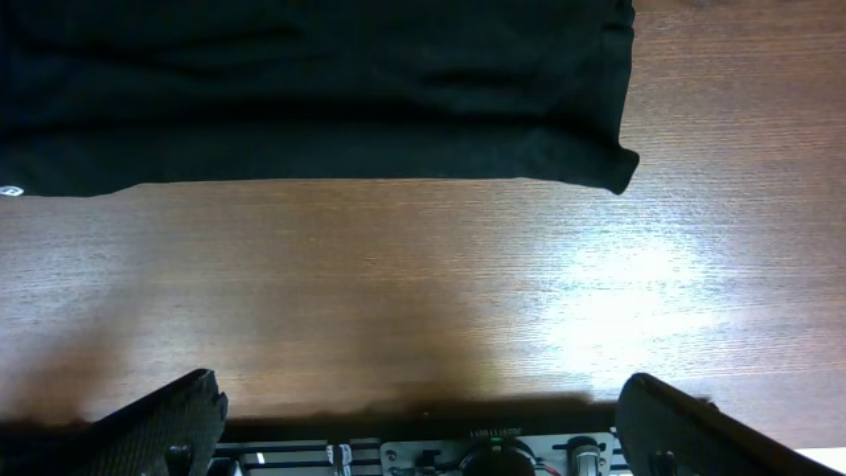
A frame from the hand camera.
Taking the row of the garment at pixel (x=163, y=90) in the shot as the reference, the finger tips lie below it.
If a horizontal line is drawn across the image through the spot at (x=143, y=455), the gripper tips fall above it.
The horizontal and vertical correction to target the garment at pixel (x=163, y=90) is 0.166 m to the left and 0.043 m up.
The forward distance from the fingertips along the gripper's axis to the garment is 0.214 m.
